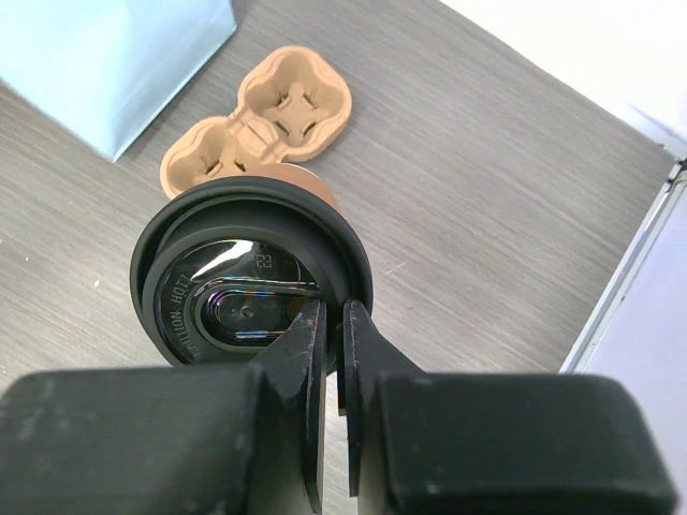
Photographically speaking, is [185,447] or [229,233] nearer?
[185,447]

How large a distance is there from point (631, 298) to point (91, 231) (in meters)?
0.650

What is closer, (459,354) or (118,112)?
(118,112)

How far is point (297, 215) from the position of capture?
13.8 cm

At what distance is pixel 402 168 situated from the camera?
19.97 inches

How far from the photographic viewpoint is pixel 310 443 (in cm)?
8.7

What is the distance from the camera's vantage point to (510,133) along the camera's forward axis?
522 mm

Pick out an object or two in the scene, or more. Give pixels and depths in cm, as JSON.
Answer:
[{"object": "black lid", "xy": [248, 283], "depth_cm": 13.7}]

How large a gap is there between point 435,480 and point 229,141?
0.459 metres

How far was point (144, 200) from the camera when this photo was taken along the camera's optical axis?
1.573 ft

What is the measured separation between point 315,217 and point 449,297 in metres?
0.393

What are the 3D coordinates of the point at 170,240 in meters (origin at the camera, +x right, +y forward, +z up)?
(-0.056, 0.134, 0.005)

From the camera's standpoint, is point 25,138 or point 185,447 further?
point 25,138

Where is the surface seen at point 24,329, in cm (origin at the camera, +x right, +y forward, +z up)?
(-35.6, 46.1, -8.1)

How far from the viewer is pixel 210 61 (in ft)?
1.622

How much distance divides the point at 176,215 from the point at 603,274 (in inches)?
21.34

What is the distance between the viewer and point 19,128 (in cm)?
47.2

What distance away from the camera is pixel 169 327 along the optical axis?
0.145m
